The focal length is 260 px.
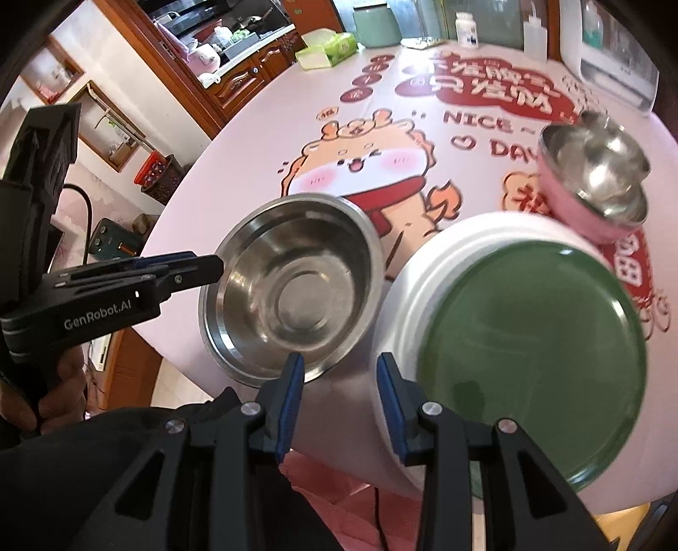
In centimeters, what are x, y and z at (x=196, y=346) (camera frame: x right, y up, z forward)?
(-15.6, -5.9, 24.7)

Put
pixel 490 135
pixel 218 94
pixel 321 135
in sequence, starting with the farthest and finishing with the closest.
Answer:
pixel 218 94, pixel 321 135, pixel 490 135

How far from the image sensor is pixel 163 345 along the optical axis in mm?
268

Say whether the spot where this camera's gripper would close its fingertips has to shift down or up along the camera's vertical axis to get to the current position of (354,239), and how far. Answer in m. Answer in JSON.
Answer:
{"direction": "up", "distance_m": 0.075}

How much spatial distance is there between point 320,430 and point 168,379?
1.435 metres

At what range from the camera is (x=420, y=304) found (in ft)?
0.559

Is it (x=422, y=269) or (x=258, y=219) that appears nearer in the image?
(x=422, y=269)

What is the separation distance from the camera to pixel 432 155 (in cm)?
24.1

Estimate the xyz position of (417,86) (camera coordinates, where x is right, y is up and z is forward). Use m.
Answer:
(0.125, 0.333, 0.307)

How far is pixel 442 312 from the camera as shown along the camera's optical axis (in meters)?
0.155

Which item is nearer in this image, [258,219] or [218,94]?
[258,219]

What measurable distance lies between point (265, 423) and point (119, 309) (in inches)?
2.98

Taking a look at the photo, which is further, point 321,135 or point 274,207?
point 321,135

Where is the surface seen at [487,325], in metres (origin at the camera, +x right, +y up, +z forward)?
(0.093, -0.021, 0.143)

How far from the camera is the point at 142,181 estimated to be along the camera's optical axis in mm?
953

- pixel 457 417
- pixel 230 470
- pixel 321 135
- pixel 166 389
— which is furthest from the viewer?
pixel 166 389

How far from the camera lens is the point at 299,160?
0.303 m

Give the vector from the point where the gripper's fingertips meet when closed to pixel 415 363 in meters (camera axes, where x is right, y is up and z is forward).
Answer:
(0.045, -0.008, 0.021)

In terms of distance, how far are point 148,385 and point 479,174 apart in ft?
5.632

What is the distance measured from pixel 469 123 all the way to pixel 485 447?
340mm

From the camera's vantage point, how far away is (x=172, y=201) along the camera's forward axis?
39.6cm

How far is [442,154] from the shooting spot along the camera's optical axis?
0.779 ft

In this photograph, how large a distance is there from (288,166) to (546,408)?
1.187 ft

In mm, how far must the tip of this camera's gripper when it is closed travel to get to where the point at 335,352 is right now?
20

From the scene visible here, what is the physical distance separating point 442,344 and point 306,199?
0.481 feet

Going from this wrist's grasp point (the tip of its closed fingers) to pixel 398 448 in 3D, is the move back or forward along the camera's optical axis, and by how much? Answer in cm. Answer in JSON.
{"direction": "back", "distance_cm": 5.8}

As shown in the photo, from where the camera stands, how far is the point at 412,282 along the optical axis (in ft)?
0.584
